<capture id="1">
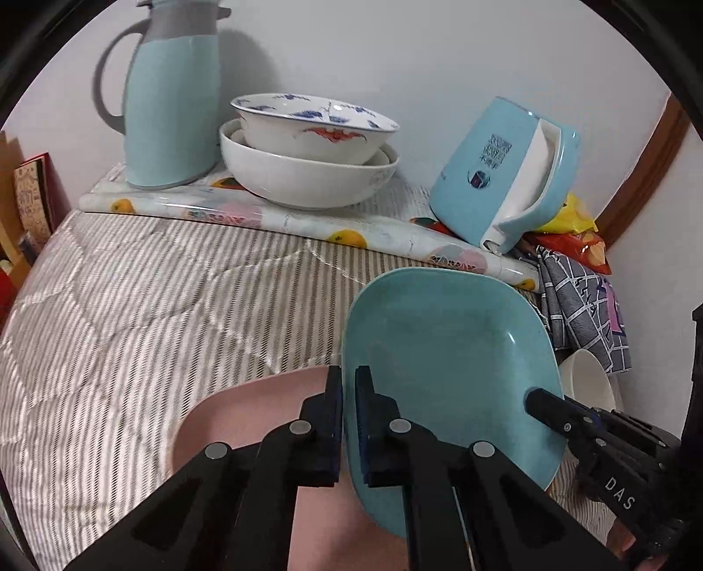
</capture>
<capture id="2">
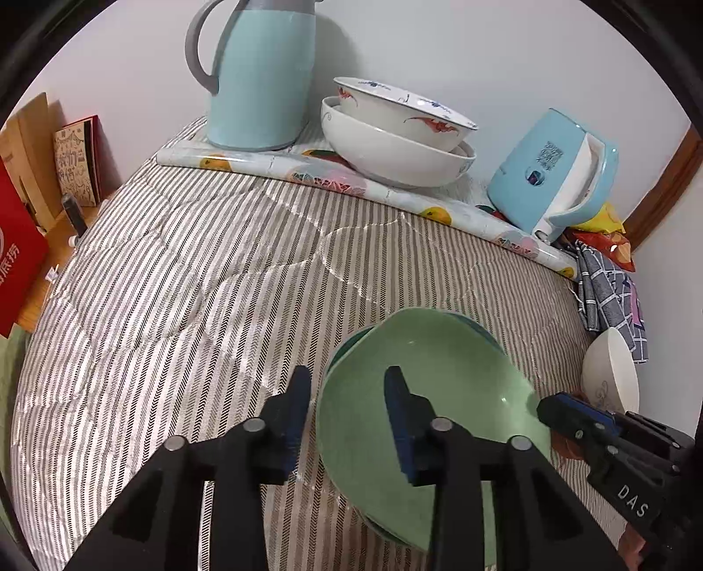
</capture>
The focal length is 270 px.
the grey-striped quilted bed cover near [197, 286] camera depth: 0.177 metres
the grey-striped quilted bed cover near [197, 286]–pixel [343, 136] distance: 0.190 metres
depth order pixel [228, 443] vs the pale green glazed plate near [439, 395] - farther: the pale green glazed plate near [439, 395]
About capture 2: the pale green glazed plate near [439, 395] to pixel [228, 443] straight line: 0.139 metres
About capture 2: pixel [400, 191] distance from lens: 0.260 metres
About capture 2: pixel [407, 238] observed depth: 0.255 metres
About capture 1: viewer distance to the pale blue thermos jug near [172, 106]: 0.171 metres
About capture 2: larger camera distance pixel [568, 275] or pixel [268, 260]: pixel [568, 275]
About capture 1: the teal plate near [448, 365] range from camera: 0.160 metres
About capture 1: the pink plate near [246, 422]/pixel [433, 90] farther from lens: pixel [433, 90]
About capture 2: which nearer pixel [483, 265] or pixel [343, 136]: pixel [343, 136]
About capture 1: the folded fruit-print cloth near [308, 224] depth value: 0.237 metres
